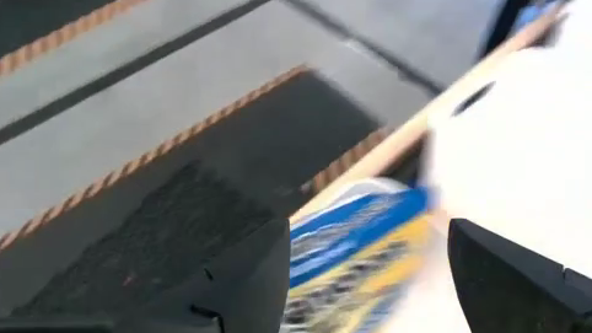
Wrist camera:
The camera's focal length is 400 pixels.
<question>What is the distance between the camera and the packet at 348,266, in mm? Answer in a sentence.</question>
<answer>The packet at 348,266 is at a depth of 193 millimeters.</answer>
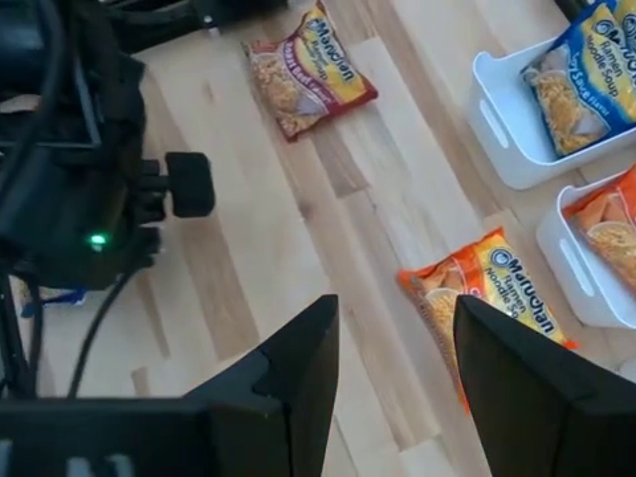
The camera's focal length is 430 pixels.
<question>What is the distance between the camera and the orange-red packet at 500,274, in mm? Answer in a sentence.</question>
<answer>The orange-red packet at 500,274 is at a depth of 397 millimeters.</answer>
